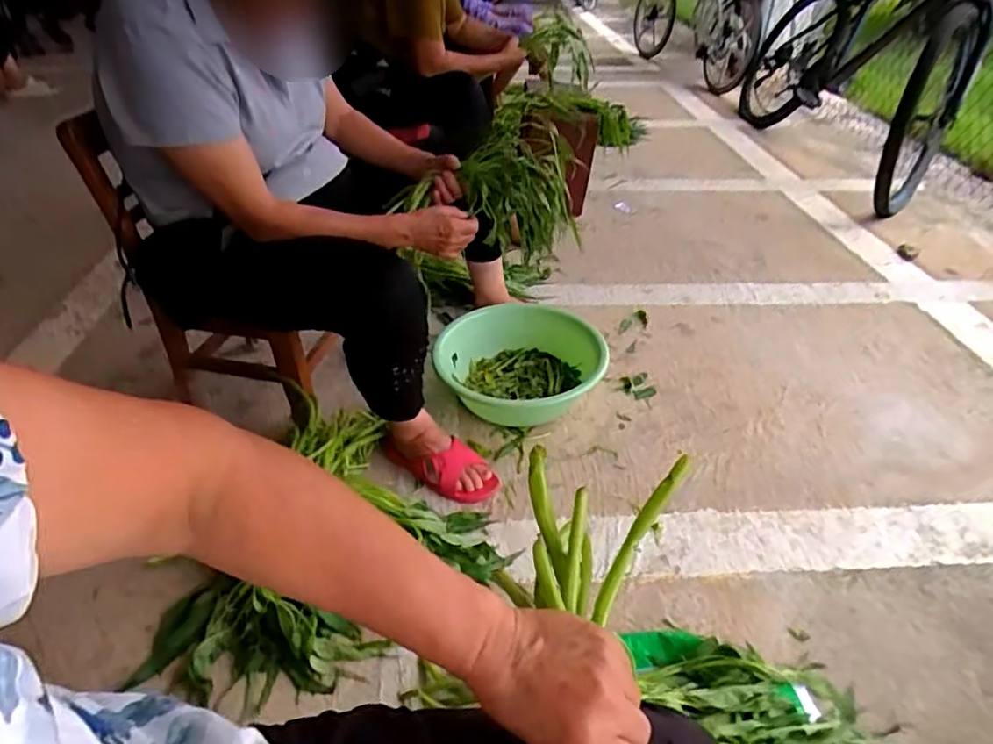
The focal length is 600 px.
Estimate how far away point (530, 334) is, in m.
1.177
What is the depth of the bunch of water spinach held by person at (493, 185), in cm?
100.0
